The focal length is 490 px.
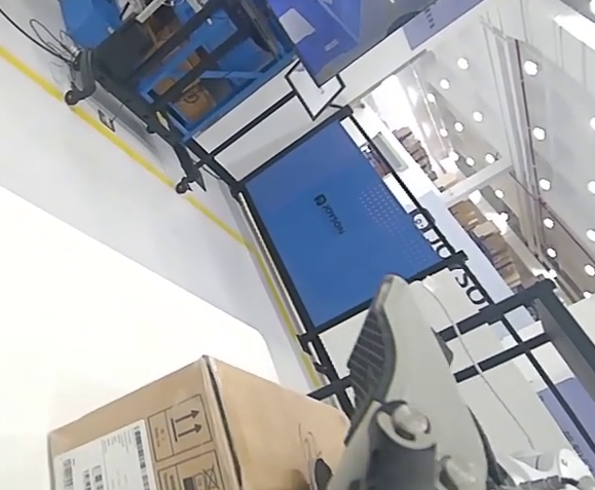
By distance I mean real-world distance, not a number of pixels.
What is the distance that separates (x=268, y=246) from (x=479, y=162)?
2969mm

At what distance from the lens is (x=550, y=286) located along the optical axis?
1.046 metres

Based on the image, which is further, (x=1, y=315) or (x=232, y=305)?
(x=232, y=305)

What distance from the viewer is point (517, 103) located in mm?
5621

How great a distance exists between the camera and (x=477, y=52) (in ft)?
17.578

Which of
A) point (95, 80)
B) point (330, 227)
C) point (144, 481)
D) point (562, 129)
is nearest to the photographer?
point (144, 481)

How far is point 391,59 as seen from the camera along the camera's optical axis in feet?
12.769

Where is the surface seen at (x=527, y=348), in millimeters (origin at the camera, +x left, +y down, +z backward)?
(-519, 242, -1316)

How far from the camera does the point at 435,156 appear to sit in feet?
19.307

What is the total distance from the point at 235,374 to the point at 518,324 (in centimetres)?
313.7

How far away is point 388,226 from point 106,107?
2066 mm

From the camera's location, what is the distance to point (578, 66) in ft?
16.151

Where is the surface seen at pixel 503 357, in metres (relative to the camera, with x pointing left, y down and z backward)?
(-0.478, 0.272, -1.344)

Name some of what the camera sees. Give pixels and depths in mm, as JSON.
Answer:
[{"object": "box", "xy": [171, 451], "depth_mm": 309}]

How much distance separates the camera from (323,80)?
3.108 metres

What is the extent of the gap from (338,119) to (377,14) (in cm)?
129.5

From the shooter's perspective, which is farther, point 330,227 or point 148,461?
point 330,227

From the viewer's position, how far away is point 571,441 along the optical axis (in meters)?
2.894
